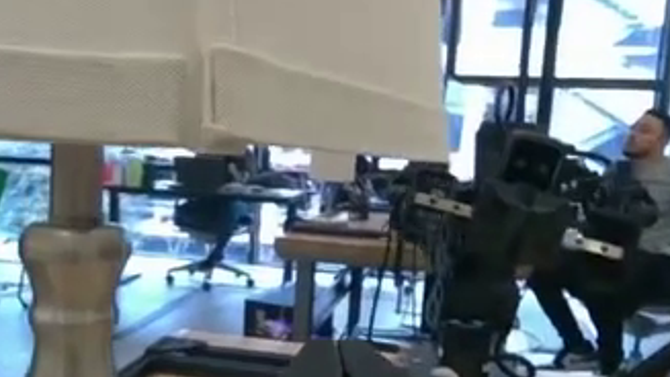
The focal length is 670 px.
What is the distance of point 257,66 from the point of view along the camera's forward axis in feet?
0.418

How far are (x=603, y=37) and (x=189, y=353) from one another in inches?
157.73

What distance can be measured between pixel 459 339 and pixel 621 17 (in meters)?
3.978

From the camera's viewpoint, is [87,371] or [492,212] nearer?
[87,371]

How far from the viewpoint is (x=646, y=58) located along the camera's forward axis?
415.0 cm

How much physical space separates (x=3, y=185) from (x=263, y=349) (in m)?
4.664

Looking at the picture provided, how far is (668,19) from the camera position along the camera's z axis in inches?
161.68

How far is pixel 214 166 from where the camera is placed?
4.460 metres

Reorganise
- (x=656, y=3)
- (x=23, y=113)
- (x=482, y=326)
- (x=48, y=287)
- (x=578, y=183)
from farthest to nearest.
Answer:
(x=656, y=3) > (x=482, y=326) > (x=578, y=183) > (x=48, y=287) > (x=23, y=113)

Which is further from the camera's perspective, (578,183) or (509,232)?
(578,183)

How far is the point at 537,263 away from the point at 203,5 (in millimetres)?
493

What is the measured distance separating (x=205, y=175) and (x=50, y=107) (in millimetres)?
4406

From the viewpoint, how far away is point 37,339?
0.750 feet

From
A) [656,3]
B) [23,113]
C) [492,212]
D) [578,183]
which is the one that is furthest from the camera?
[656,3]

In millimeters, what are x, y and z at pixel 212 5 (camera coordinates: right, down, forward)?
(-23, -33, 123)

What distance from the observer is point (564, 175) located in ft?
1.988

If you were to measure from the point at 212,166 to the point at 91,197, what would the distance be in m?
4.296

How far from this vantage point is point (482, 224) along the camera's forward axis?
1.782 feet

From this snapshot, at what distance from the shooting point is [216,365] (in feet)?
2.553

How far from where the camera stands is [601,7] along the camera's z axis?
4.246m

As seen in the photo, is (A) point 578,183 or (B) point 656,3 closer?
(A) point 578,183

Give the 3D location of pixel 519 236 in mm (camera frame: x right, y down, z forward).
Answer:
(150, 41, 559)

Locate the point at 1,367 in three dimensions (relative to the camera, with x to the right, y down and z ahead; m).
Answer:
(-1.635, 0.872, 3.043)
